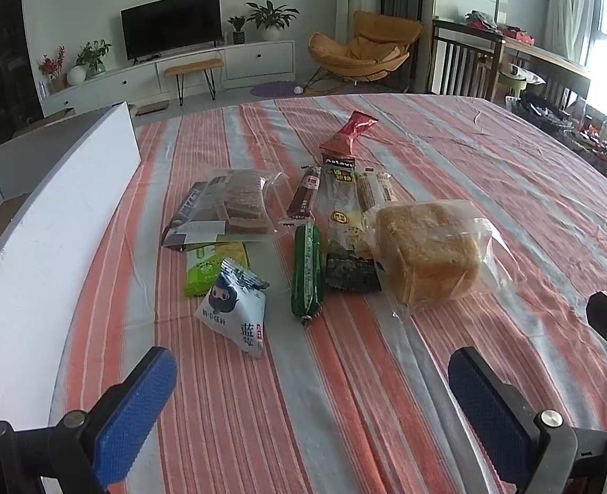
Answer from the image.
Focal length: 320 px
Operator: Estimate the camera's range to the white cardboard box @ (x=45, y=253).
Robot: 0.191 m.
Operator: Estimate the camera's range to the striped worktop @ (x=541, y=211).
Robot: 0.331 m.
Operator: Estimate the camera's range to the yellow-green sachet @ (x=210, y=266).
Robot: 0.255 m.
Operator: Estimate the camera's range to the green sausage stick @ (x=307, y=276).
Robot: 0.228 m.
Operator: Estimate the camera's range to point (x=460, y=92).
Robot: 1.925 m.
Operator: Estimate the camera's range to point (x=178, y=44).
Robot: 2.223 m.
